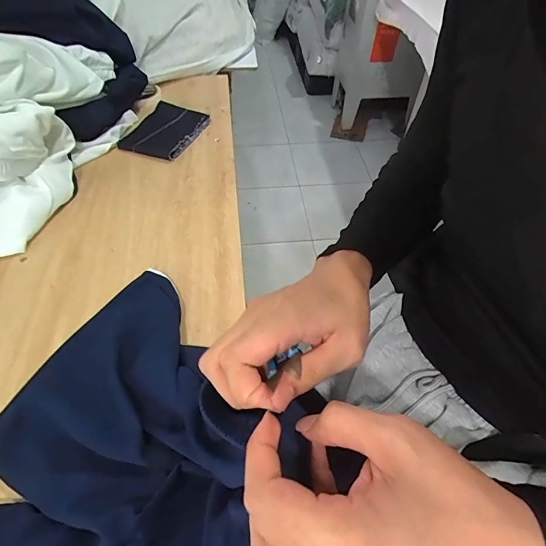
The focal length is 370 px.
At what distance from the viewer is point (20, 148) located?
58.8 centimetres

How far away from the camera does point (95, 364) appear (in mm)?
448

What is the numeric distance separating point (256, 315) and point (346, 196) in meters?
1.76

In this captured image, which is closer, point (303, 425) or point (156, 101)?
point (303, 425)

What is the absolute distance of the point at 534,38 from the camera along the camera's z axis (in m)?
0.24

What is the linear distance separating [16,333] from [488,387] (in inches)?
22.30

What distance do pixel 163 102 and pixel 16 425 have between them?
0.72 meters

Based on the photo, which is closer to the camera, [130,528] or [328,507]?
[328,507]

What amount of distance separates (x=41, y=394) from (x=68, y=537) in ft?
0.54

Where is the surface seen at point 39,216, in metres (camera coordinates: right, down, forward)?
(-0.394, -0.095, 0.615)

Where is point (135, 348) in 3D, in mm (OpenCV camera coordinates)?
(-172, 94, 455)

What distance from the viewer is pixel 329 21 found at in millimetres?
2054

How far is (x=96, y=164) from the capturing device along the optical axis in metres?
0.73

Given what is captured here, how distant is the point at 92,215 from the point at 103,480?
0.44 metres

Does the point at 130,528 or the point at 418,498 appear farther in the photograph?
the point at 130,528

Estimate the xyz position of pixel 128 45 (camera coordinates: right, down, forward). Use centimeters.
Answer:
(-33.1, -52.2, 83.8)

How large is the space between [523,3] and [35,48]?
29.38 inches

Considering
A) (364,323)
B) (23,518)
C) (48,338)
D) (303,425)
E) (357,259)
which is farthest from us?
(48,338)

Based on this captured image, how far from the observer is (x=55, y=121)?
642 millimetres

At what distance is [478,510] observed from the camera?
171mm

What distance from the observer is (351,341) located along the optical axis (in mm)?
258

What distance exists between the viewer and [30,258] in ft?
1.89

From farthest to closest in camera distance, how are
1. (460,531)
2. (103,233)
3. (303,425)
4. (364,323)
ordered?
(103,233), (364,323), (303,425), (460,531)
